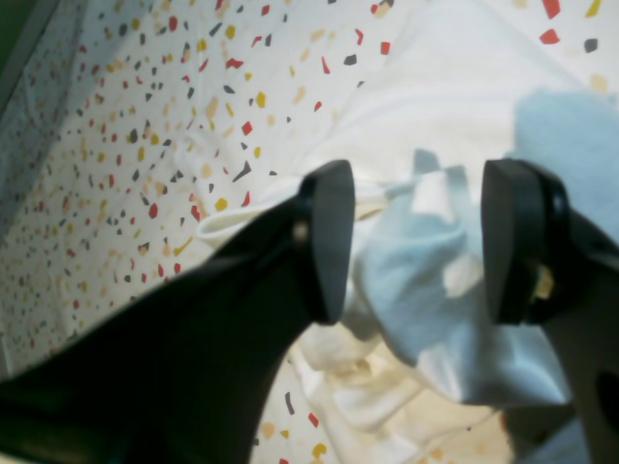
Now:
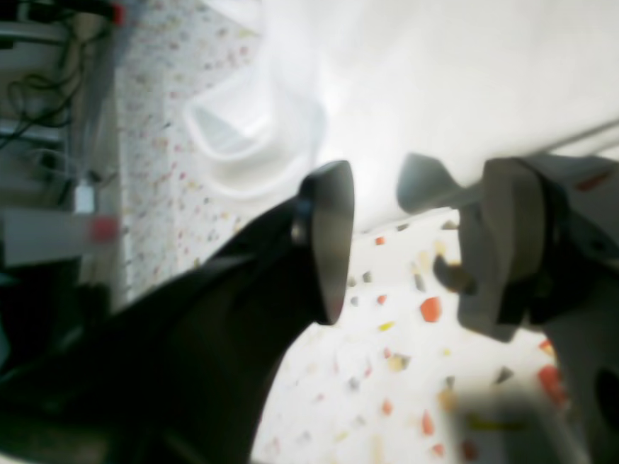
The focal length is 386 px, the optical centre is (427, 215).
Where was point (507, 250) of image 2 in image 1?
on the gripper
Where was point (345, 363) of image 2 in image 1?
out of view
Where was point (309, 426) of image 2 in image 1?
out of view
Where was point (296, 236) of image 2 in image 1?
on the gripper
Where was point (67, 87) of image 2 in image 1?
out of view
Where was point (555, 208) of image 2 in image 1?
on the gripper
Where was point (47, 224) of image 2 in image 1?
out of view
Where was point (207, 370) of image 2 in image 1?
on the gripper
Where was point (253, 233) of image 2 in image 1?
on the gripper
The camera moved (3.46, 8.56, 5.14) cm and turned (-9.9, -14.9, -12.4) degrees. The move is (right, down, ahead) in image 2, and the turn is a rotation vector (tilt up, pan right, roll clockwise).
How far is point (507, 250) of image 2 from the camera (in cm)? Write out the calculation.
In image 1: it moves with the camera, so can't triangulate
Depth ≈ 8.8 cm
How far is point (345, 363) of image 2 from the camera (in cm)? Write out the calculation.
In image 1: out of view, so can't triangulate
Depth ≈ 22.3 cm
